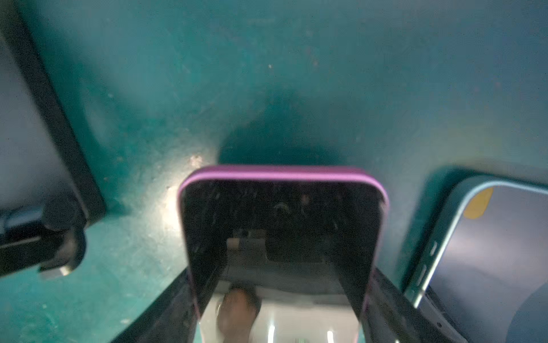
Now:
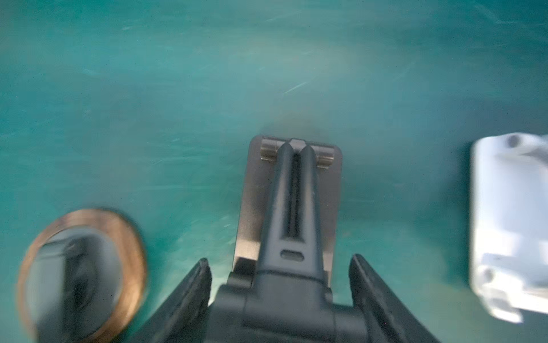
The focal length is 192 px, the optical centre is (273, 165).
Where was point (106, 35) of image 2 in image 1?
out of view
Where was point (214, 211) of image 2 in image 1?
out of view
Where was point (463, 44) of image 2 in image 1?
out of view
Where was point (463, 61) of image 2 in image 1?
out of view
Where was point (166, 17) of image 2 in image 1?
out of view
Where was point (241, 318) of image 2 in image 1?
moved
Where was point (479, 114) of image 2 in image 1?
out of view
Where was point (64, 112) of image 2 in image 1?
out of view
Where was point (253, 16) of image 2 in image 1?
out of view
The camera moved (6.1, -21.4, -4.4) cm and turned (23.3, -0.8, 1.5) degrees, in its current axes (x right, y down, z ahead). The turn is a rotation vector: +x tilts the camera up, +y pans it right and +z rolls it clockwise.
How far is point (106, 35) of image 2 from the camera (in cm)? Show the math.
In image 1: out of view, so can't triangulate
Estimated depth ≈ 18.1 cm
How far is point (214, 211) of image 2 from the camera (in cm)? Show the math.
In image 1: out of view, so can't triangulate
Estimated depth ≈ 15.3 cm
